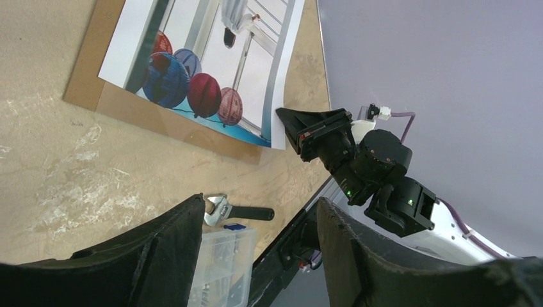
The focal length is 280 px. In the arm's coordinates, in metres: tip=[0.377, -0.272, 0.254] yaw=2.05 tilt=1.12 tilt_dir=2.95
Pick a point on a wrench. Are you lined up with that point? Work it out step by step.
Wrench: at (225, 211)
Spot straight below the gripper: (93, 169)
Error right in the image ≈ 0.183 m
Error up in the image ≈ -0.081 m
Image right, in the arm's axes = (cos(yaw), sin(yaw)) = (cos(2.05), sin(2.05)) = (-0.461, 0.887)
Image up, in the arm's axes = (-sin(yaw), cos(yaw)) = (-0.887, -0.461)
Move = error right · image right + error up · image up = 0.183 · (-0.461, 0.887) + (-0.081) · (-0.887, -0.461) = (-0.013, 0.200) m
Target = tip + move = (0.377, -0.272) + (-0.013, 0.200) = (0.364, -0.072) m
Distance to move = √((-0.013)² + 0.200²) = 0.200 m
Lined up (within 0.02 m)? 0.200 ≥ 0.02, so no
